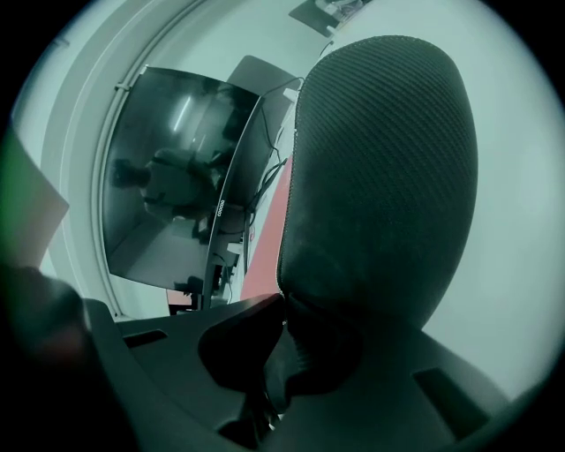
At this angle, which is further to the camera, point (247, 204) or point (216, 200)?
point (247, 204)

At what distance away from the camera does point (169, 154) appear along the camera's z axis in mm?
235

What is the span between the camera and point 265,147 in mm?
419

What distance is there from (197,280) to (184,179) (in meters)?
0.30

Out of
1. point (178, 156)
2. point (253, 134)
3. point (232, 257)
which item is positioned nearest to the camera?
point (178, 156)

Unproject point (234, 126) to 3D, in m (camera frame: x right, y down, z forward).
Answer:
(-0.122, -0.248, 0.269)

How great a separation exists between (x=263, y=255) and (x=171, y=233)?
26.1 cm

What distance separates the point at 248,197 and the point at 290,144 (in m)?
0.22

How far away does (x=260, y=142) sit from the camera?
1.321 feet

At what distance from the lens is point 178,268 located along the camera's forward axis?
33.4cm

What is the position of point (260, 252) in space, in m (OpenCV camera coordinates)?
(-0.053, 0.052, 0.296)

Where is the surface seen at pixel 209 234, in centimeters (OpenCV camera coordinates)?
(-20.4, 1.6, 34.0)

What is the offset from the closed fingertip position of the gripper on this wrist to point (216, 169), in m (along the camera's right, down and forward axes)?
(-0.158, -0.197, 0.186)

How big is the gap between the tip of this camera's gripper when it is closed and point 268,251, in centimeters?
15.5

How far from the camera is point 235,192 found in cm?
40.2

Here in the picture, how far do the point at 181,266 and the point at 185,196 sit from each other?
0.682ft

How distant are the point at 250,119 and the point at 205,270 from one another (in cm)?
44.1

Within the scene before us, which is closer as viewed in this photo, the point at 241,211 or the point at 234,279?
the point at 241,211

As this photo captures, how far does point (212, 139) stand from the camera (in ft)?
0.86

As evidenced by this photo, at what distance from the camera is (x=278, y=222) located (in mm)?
246

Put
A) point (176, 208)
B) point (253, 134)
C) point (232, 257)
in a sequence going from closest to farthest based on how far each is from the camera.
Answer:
point (176, 208) < point (253, 134) < point (232, 257)

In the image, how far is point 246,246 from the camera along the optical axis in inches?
15.41

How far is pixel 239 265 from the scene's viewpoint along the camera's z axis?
477 millimetres

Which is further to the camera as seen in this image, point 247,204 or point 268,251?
point 247,204

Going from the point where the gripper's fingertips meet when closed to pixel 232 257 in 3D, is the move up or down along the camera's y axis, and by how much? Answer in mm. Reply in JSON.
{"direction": "down", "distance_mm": 64}

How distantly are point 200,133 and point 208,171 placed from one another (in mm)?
95
